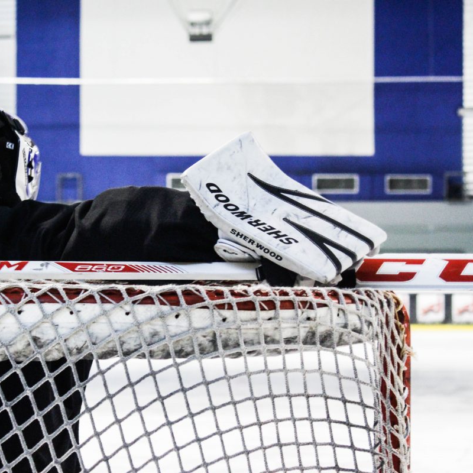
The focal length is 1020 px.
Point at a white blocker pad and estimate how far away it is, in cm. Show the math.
Pixel: (278, 212)
Endpoints: (193, 165), (360, 259)
Size in pixels = √((360 − 193)² + (259 − 165)²) = 192 px
Physical size ≈ 37.9 cm
Distance = focal length × physical size ÷ size in pixels = 1020 × 37.9 ÷ 192 = 201.3 cm
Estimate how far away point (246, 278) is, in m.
2.066
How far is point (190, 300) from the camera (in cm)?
197.1
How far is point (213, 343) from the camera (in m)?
1.989
